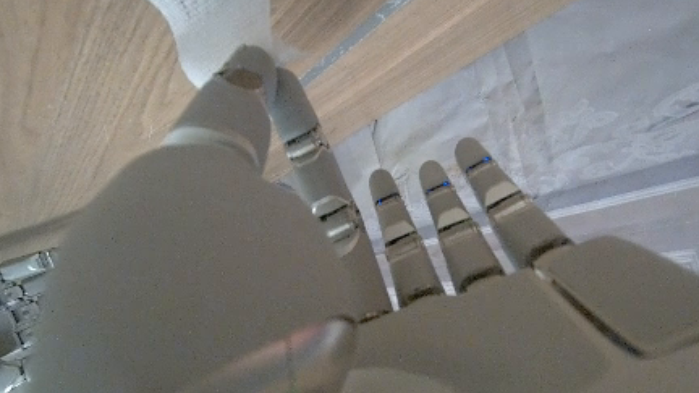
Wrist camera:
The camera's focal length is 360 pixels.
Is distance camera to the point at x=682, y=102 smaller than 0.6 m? yes
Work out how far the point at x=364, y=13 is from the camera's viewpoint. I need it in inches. Its depth is about 9.2 in.
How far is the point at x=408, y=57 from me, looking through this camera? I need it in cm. Roughly 35.1 cm from the viewpoint.
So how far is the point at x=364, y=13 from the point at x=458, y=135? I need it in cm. roughly 28.5 cm
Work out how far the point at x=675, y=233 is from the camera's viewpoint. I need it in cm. Somewhere near 33.9 cm.
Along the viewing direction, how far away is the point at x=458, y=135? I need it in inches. About 19.0 in from the camera.
